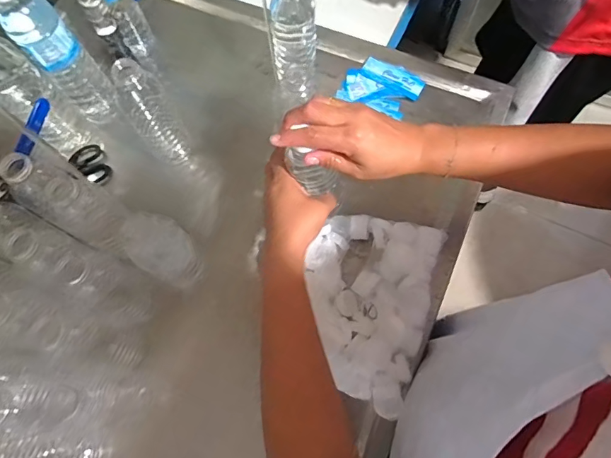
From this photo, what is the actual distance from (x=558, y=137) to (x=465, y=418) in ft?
0.940

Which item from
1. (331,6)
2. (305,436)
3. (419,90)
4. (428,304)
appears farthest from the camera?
(331,6)

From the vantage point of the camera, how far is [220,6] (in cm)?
70.9

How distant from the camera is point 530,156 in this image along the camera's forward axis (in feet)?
1.355

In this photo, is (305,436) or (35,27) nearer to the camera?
(305,436)

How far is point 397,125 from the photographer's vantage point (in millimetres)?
430

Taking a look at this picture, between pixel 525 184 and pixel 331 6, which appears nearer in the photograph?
pixel 525 184

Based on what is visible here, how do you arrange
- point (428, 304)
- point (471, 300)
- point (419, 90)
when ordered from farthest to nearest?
point (471, 300), point (419, 90), point (428, 304)

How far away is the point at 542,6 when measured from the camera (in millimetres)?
649

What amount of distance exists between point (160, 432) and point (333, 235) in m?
0.314

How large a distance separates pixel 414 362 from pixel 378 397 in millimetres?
57

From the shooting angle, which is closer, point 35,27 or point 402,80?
point 35,27

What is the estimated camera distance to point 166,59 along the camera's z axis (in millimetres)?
677

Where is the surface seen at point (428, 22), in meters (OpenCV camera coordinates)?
(0.457, -0.768, 1.606)

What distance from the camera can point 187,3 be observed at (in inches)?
27.95

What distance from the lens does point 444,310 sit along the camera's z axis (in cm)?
146.3

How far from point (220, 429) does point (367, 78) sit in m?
0.521

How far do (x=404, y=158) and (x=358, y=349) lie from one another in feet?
0.712

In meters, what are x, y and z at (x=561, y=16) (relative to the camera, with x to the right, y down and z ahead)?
(0.372, -0.309, 0.627)

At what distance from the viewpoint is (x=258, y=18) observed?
2.306 ft

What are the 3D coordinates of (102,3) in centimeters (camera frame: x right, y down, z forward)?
(-24.9, -27.6, 52.7)

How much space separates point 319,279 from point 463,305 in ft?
3.477

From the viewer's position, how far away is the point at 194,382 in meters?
0.545
